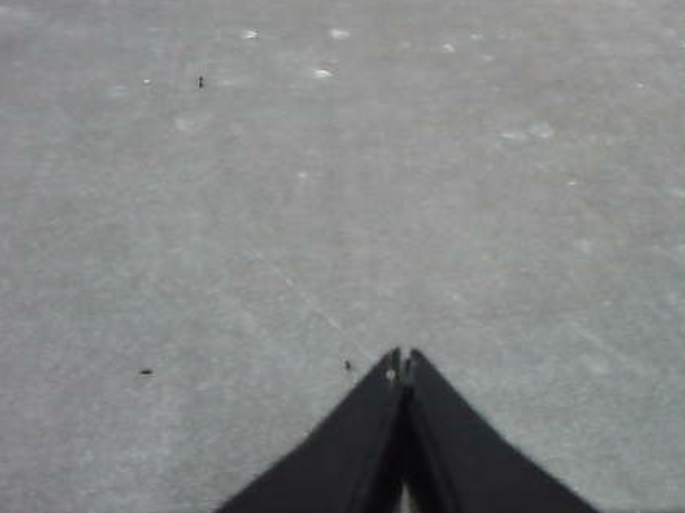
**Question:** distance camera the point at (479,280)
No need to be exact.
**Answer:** 32 cm from the camera.

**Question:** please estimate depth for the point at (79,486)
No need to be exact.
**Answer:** 24 cm.

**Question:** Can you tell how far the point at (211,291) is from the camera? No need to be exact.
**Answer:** About 31 cm from the camera.

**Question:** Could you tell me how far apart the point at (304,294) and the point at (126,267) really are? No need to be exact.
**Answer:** About 8 cm, straight-line.

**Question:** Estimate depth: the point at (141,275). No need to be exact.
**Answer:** It's roughly 32 cm from the lens.

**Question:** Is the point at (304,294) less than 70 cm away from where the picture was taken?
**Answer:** Yes.

